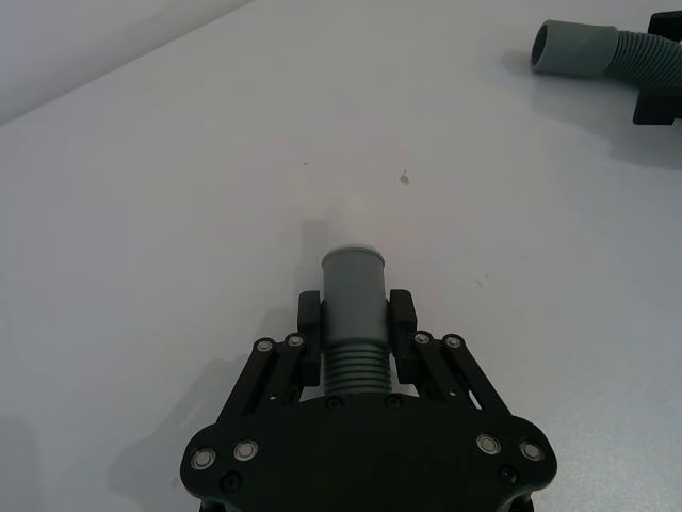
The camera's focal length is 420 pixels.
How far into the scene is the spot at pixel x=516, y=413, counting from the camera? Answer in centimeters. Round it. 16 cm, roughly.
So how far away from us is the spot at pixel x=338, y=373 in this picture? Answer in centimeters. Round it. I'd say 15 cm.
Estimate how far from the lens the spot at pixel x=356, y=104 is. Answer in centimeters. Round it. It's 25 cm away.
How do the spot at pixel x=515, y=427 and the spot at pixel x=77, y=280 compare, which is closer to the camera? The spot at pixel x=515, y=427 is in front.
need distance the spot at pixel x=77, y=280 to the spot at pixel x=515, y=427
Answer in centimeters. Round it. Straight line: 18 cm.
